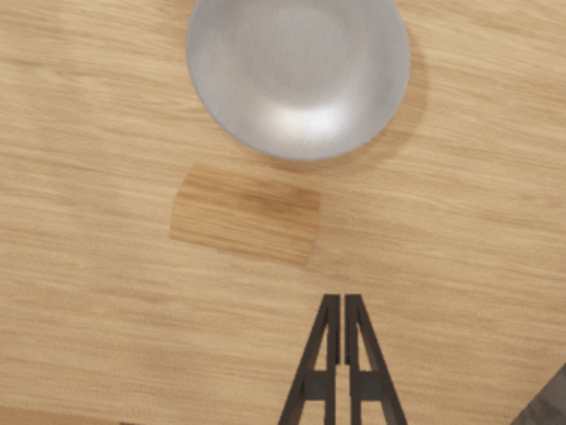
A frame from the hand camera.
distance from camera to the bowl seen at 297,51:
35.0 centimeters.
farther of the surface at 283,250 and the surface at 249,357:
The surface at 249,357.
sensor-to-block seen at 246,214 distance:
40.7 centimeters.
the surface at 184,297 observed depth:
59.9 centimeters.
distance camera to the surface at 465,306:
54.5 centimeters.
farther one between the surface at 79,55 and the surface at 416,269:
The surface at 416,269.
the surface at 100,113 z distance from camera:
42.5 centimeters.
